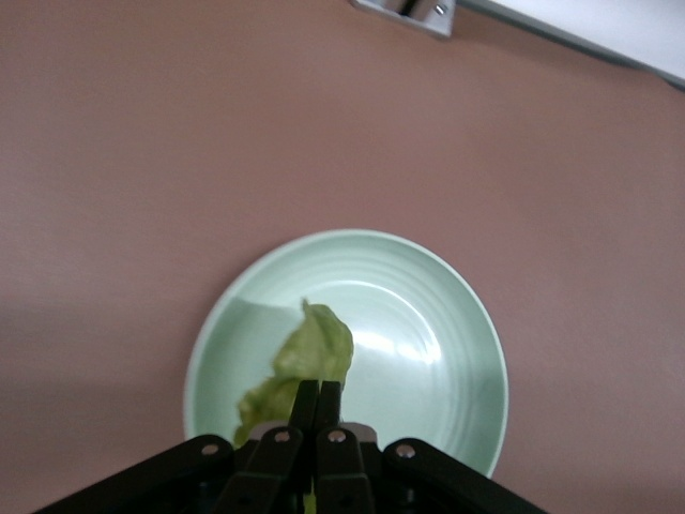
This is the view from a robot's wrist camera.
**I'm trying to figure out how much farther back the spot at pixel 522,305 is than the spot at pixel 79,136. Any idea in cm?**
6.5 cm.

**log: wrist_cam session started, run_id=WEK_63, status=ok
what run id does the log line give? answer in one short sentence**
the run id is WEK_63.

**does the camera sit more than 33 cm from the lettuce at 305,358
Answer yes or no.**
No.

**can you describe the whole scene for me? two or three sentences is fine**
a pale green plate with a wrinkly green leaf on it sits on a pinkish-brown surface. a black gripper reaches in from the bottom edge, over part of the leaf. part of a silvery-white object shows at the top right.

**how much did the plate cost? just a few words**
can't tell from a photo

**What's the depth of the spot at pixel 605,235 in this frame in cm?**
34.4 cm.

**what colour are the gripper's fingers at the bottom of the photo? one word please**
black

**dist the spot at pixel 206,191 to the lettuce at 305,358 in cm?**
14.4 cm.

